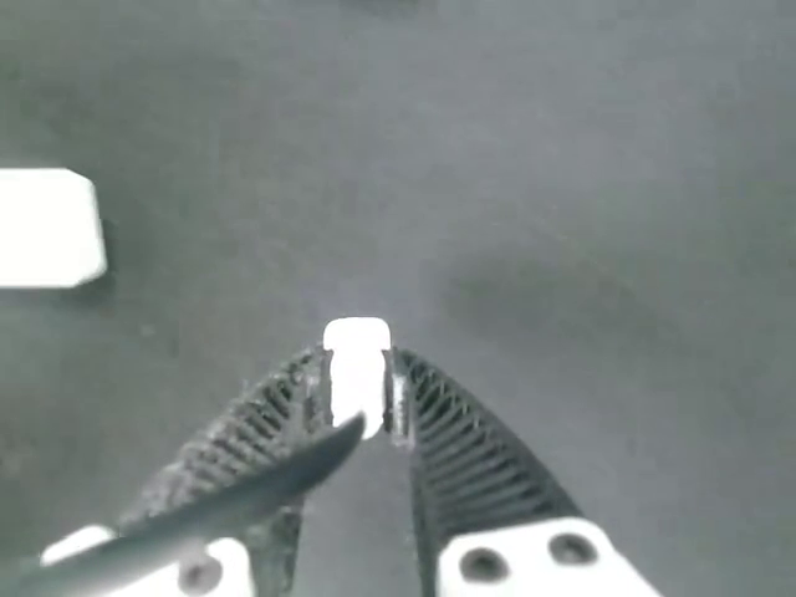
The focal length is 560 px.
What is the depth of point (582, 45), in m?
0.160
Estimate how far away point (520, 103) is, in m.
0.164
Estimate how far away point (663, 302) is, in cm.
18.0
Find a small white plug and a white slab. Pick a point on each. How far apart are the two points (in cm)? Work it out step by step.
Small white plug: at (356, 346), depth ≈ 12.6 cm
White slab: at (44, 229), depth ≈ 16.8 cm
Gap in the image plane ≈ 10.0 cm
Depth gap = 16.8 − 12.6 = 4.2 cm
Straight-line distance = √(gap in the image plane² + depth gap²) = √(10.0² + 4.2²) = 10.8 cm
